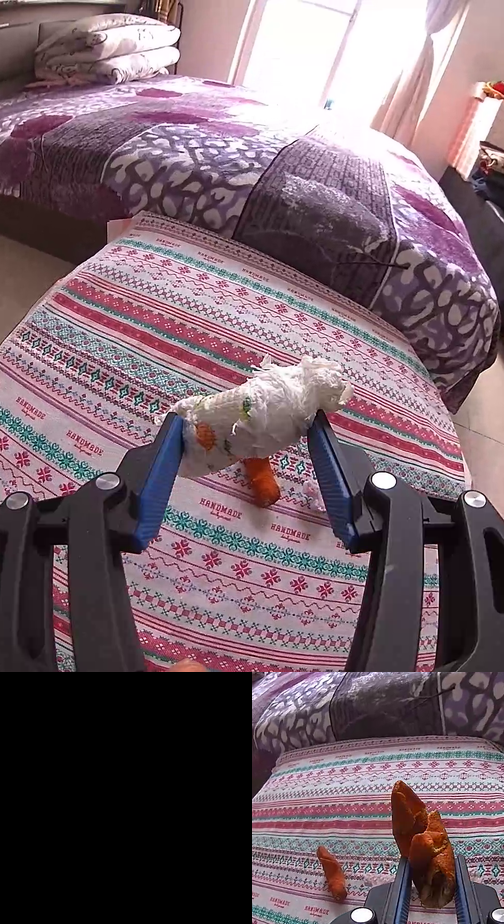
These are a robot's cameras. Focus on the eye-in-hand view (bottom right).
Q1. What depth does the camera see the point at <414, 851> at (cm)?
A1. 10.4

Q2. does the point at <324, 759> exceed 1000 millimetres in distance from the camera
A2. no

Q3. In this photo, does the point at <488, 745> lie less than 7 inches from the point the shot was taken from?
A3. no

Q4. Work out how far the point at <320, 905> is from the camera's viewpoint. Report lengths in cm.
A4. 32.3

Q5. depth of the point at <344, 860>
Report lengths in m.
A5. 0.361

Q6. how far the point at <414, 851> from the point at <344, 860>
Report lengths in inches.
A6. 10.7

